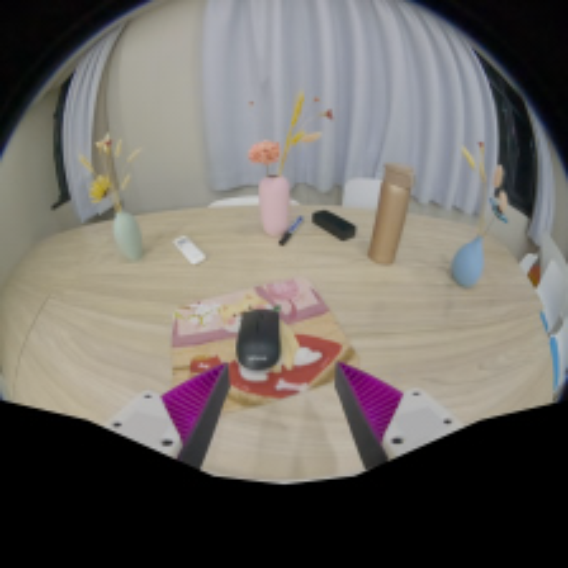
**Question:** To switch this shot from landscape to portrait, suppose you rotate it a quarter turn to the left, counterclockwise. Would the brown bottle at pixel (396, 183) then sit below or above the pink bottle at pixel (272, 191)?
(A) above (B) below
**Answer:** A

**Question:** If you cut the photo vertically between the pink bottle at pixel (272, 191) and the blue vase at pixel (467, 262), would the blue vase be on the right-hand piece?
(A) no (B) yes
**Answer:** B

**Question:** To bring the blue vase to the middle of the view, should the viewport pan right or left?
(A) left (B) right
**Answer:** B

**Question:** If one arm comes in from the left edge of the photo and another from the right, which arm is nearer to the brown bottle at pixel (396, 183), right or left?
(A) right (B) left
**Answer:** A

